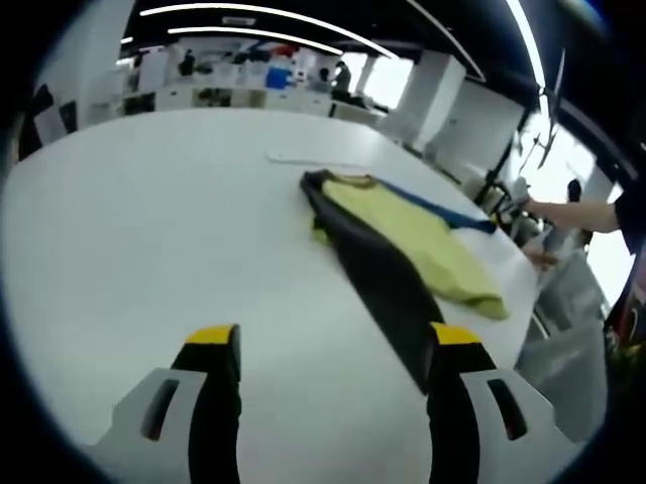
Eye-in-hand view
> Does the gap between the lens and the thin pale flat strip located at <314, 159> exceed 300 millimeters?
Yes.
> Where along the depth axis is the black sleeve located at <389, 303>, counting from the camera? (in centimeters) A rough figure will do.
24 centimeters.
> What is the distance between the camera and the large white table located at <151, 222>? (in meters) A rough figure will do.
0.21 meters.
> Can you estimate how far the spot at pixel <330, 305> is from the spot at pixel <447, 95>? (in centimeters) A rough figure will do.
471 centimeters.
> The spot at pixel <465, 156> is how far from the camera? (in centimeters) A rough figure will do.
368 centimeters.
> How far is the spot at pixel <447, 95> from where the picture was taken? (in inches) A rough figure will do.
122 inches.
